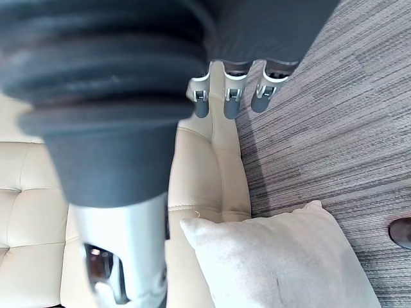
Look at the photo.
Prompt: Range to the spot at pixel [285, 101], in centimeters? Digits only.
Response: 64.8

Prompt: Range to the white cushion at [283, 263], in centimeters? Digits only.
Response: 28.1

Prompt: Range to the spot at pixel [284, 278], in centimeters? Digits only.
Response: 26.5

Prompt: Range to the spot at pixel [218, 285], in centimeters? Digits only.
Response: 26.1

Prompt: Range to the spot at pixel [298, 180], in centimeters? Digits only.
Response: 55.9

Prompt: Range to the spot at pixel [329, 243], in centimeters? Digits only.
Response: 37.9

